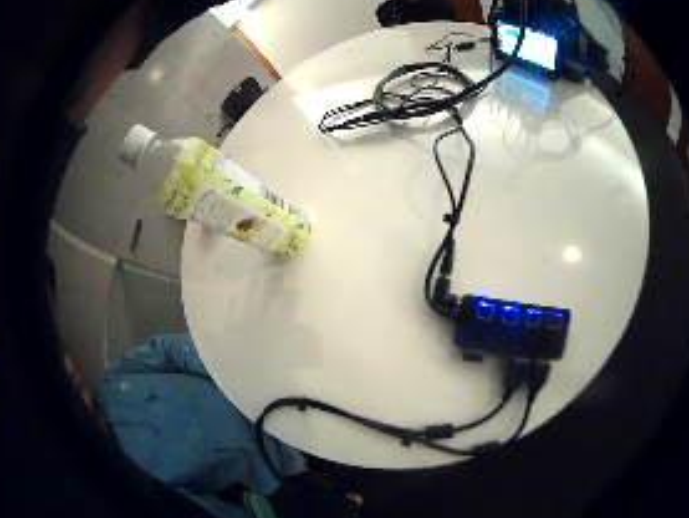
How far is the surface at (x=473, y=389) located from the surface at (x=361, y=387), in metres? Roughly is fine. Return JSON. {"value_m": 0.10}
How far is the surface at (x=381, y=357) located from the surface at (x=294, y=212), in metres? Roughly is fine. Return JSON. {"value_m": 0.18}
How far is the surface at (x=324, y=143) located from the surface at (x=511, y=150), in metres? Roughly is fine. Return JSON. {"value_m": 0.28}
